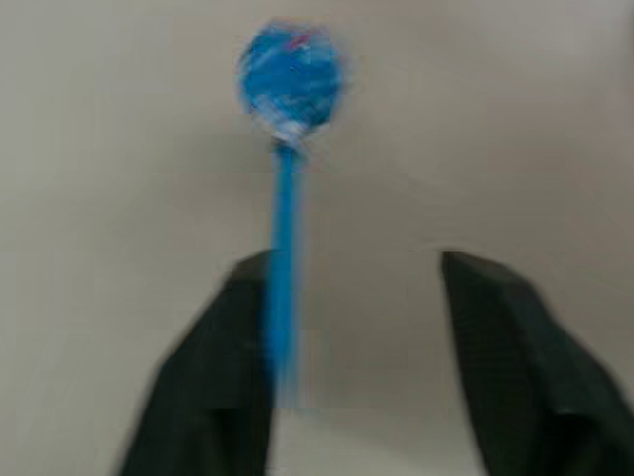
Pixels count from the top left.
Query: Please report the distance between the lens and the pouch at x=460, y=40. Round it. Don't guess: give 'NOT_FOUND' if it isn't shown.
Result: NOT_FOUND
